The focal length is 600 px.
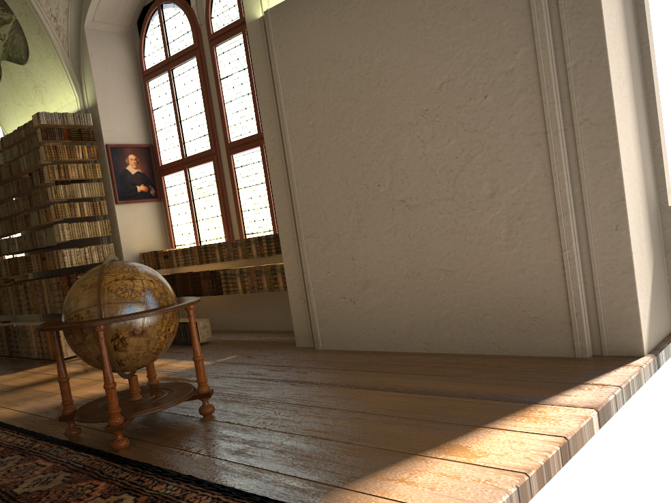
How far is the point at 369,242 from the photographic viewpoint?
6.44 metres

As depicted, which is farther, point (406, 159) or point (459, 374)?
point (406, 159)

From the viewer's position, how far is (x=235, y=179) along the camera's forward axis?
9.23 metres

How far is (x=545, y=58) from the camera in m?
4.98

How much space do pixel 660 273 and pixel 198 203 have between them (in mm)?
6995

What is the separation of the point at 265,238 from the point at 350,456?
4754mm

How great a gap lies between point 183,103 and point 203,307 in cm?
340

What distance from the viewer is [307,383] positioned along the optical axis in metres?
5.60

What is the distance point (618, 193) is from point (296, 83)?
366cm

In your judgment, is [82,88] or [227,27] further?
[82,88]

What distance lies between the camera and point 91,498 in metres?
3.53

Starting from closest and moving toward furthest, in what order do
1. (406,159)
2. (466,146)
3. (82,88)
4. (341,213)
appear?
(466,146) < (406,159) < (341,213) < (82,88)

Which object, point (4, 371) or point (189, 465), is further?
point (4, 371)

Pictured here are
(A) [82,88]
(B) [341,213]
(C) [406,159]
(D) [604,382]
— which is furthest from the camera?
(A) [82,88]

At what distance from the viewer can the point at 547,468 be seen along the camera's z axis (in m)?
3.23

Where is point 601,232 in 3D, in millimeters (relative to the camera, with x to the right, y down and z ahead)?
(2172, -158, 4939)

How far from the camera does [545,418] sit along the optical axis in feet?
12.5

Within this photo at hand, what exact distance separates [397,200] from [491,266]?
1.19 meters

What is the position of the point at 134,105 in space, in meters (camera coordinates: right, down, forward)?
(-3.46, -2.51, 10.47)

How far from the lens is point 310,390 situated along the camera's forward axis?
17.5 ft

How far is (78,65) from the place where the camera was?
10.2m

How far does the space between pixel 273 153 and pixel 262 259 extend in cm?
221

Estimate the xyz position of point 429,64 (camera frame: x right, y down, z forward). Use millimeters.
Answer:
(878, -1752, 5699)
